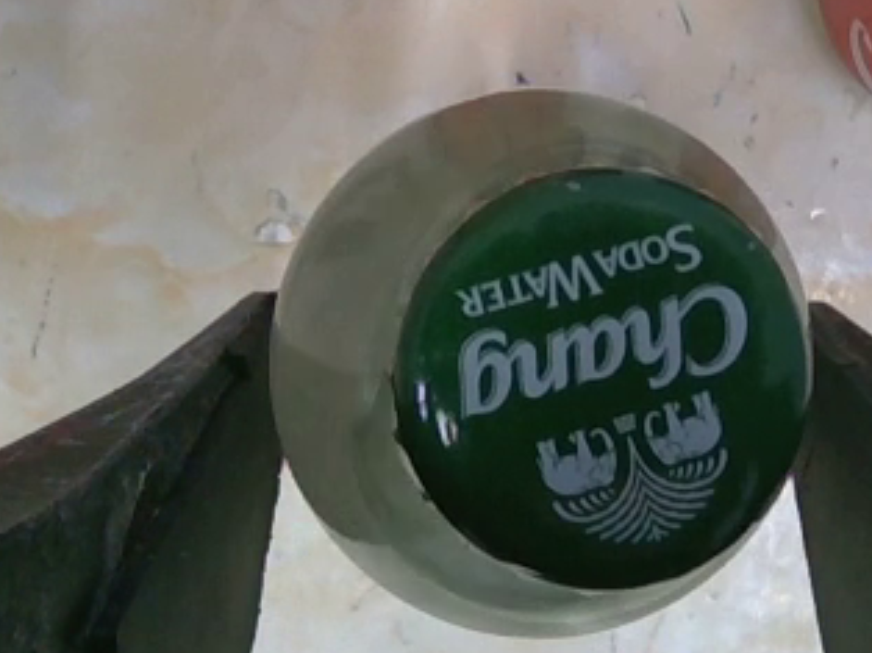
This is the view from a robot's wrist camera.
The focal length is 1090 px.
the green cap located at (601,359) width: 3.7 cm
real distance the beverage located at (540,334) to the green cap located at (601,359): 0.6 cm
